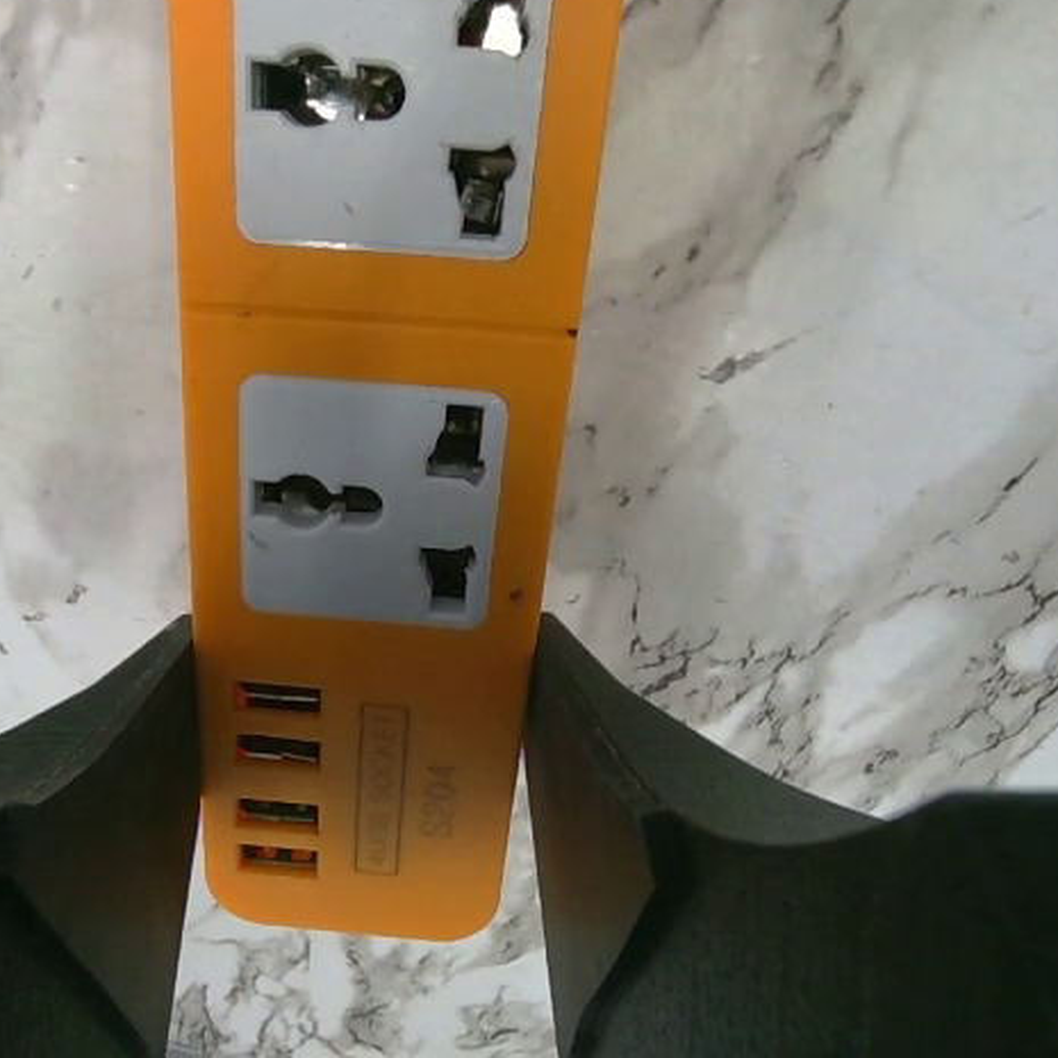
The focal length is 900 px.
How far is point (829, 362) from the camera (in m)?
0.14
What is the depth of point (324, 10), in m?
0.09
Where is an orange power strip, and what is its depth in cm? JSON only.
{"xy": [387, 126], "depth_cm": 9.6}
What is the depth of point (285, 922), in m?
0.15
